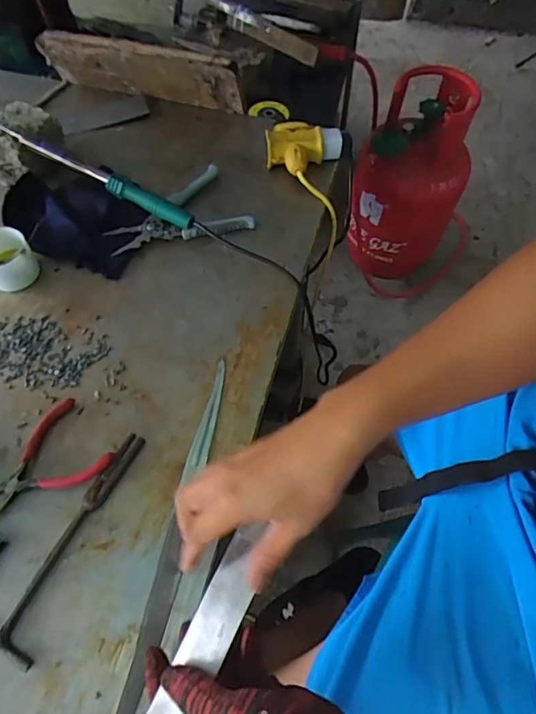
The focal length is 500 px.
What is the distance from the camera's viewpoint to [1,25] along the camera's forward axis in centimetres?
143.7

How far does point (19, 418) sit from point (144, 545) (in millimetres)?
209

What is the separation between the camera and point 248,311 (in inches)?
24.87

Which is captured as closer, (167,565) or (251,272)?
(167,565)

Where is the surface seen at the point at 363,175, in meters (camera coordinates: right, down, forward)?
(0.258, -0.488, 1.330)

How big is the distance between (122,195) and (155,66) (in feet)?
0.776

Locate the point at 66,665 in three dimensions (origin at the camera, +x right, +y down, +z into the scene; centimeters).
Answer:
(-18.2, 27.8, 45.7)

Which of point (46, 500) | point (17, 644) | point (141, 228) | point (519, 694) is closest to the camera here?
point (519, 694)

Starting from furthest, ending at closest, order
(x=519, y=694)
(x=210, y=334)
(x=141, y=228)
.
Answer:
(x=141, y=228)
(x=210, y=334)
(x=519, y=694)

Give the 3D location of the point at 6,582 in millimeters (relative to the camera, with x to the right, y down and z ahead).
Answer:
(-250, 216, 483)

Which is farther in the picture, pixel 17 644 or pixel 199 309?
pixel 199 309

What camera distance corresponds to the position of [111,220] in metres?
0.680

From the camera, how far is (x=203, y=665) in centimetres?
38.6

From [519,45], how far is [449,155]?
159.3 centimetres

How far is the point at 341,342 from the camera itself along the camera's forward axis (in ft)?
4.910

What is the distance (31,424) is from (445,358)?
452mm

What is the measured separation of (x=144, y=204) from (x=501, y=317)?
0.489 m

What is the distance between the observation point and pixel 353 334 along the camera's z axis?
1.506 m

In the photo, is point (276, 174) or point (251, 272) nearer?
point (251, 272)

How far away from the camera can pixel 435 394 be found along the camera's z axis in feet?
1.194

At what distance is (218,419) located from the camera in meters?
0.564

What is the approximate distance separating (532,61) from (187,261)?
2.386 meters

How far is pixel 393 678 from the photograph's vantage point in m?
0.420
